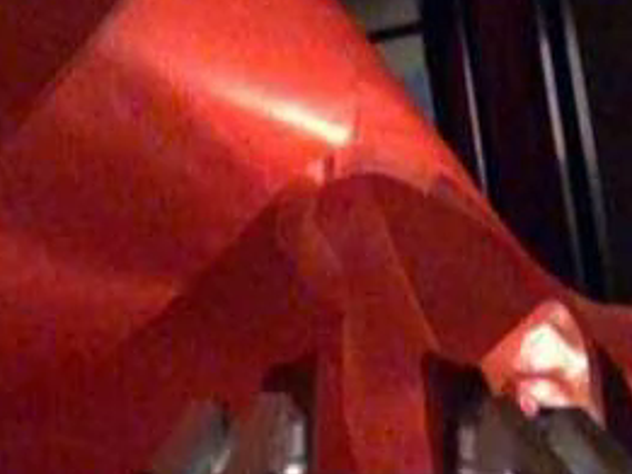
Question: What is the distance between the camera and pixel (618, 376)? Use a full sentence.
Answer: The distance between the lens and pixel (618, 376) is 21.3 centimetres.

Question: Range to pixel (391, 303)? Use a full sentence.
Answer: The camera's distance to pixel (391, 303) comes out to 20.3 centimetres.

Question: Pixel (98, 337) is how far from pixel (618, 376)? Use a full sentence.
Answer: A straight line from pixel (618, 376) to pixel (98, 337) would be 14.1 centimetres long.

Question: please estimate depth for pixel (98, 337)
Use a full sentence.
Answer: The depth of pixel (98, 337) is 21.9 centimetres.

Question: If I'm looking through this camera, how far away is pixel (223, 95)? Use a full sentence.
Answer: In this image, the depth of pixel (223, 95) is roughly 20.5 centimetres.

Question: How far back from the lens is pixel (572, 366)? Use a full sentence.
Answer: Pixel (572, 366) lies at roughly 20.4 centimetres from the camera.

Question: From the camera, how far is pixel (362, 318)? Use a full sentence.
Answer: Measured from the camera, pixel (362, 318) is 20.4 centimetres away.

